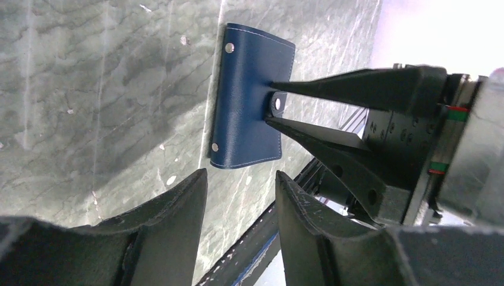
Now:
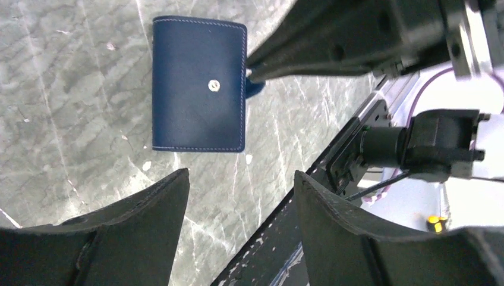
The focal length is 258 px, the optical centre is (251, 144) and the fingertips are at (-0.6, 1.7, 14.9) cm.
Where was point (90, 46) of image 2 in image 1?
[165, 34]
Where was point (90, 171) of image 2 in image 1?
[117, 182]
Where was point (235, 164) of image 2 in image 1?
[237, 185]
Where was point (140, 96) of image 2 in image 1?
[190, 103]
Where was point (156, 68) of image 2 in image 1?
[223, 82]
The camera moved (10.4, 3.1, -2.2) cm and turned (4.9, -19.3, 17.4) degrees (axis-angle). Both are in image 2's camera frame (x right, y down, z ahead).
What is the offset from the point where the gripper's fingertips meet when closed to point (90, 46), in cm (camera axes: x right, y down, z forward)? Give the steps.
Same point in image 1: (165, 34)
Lens distortion: small
With the camera's turn undone = (165, 34) rotated by (-4.9, 19.3, -17.4) degrees = (232, 81)
Disparity in x = 232 - 90 = 142 px
Pixels from centre = 232 - 251 = -19 px
Depth = (focal length * move right - pixels from centre * move ahead) / disparity = (258 * 10.4 - (-19) * (-2.2)) / 142 = (2683.2 - 41.8) / 142 = 2641.4 / 142 = 18.6 cm
Right of the camera ~ -11.8 cm
Down from the camera ~ -7.1 cm
From the fingertips = (right, down, depth) - fingertips = (-11.8, -7.1, 18.6) - (-0.6, 1.7, 14.9) = (-11.2, -8.8, 3.7) cm
If I closed now, would that point be between the fingertips? no
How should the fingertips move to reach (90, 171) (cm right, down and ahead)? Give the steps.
Same point in image 1: (117, 182)
Lens distortion: small
With the camera's turn undone = (117, 182) rotated by (-4.9, 19.3, -17.4) degrees = (230, 223)
Disparity in x = 230 - 90 = 140 px
Pixels from centre = 230 - 251 = -21 px
Depth = (focal length * move right - pixels from centre * move ahead) / disparity = (258 * 10.4 - (-21) * (-2.2)) / 140 = (2683.2 - 46.2) / 140 = 2637 / 140 = 18.8 cm
Right of the camera ~ -11.9 cm
Down from the camera ~ 2.0 cm
From the fingertips = (right, down, depth) - fingertips = (-11.9, 2.0, 18.8) - (-0.6, 1.7, 14.9) = (-11.3, 0.3, 3.9) cm
If I closed now, would that point be between the fingertips? no
